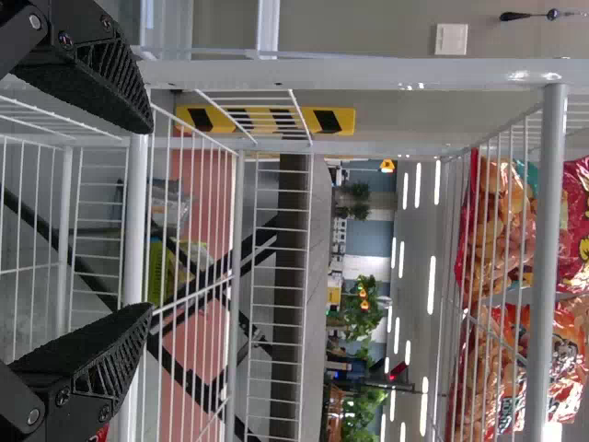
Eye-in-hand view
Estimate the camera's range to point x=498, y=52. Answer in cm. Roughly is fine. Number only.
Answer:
139
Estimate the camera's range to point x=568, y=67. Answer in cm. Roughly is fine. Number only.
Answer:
22
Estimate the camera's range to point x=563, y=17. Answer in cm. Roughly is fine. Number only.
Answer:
135
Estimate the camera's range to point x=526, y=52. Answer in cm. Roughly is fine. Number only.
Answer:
137
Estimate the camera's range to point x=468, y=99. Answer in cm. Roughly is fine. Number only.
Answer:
140
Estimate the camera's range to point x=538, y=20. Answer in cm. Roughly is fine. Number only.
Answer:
136
